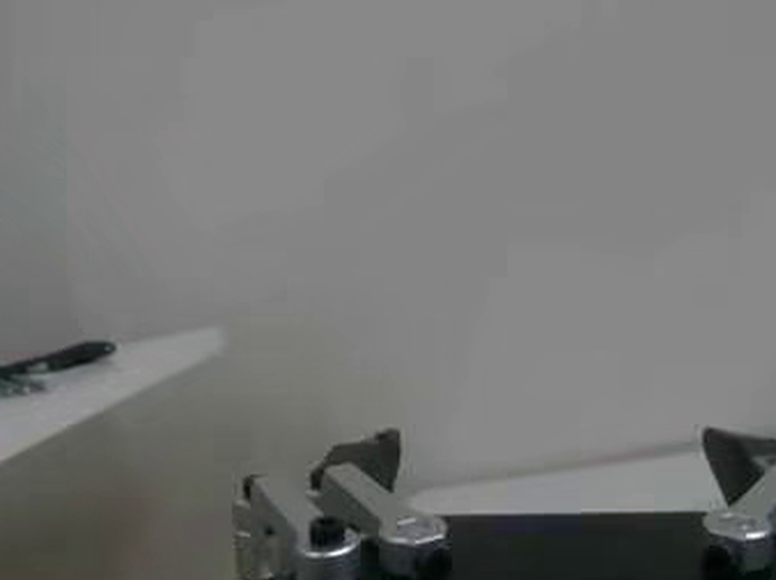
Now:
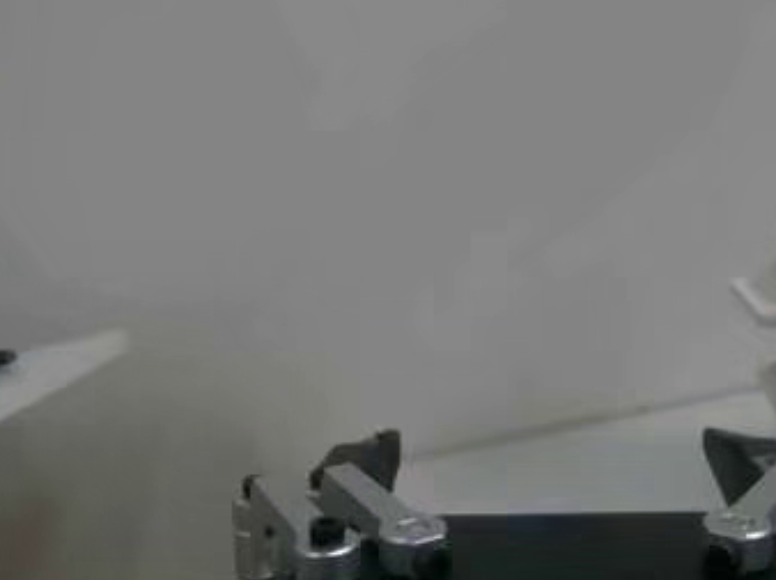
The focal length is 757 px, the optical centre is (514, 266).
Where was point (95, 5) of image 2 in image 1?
[204, 2]
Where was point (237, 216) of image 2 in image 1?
[335, 216]
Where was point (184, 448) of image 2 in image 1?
[273, 450]
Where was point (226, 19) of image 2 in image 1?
[331, 15]
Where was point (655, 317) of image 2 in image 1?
[770, 335]
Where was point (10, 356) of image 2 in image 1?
[110, 348]
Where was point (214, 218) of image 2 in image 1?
[312, 217]
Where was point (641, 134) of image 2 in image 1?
[761, 136]
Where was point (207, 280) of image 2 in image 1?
[302, 280]
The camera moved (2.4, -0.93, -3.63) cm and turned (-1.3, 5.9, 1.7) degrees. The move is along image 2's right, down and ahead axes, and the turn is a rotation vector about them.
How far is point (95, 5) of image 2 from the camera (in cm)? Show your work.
Same point in image 1: (204, 2)
Lens distortion: small
Without the rotation = (204, 2) rotated by (1.3, -5.9, -1.7) degrees = (97, -20)
Shift in y = -20 - 5 = -25 px
Pixels from centre = -20 - 266 = -286 px
Depth = (focal length · move down - pixels from centre · move ahead) / shift = (757 · (-0.93) - (-286) · (-3.63)) / (-25) = (-704.01 - 1038.18) / (-25) = -1742.19 / (-25) = 69.7 cm
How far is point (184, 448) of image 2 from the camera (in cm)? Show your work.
Same point in image 1: (273, 450)
Lens distortion: small
Without the rotation = (273, 450) rotated by (1.3, -5.9, -1.7) degrees = (191, 447)
Shift in x = 191 - 184 = 7 px, too small to triangulate
Depth by eye ≈ 78.0 cm
